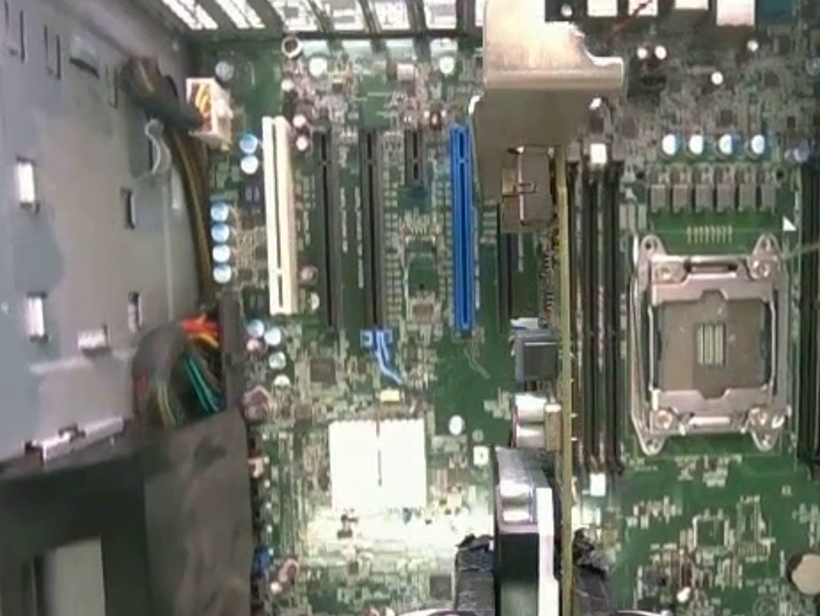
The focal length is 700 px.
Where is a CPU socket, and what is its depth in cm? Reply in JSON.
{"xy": [707, 355], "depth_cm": 33.0}
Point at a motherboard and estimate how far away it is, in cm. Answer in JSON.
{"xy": [732, 187], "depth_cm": 32.5}
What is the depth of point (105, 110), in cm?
24.5
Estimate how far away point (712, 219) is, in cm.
32.7
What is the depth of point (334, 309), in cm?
32.1
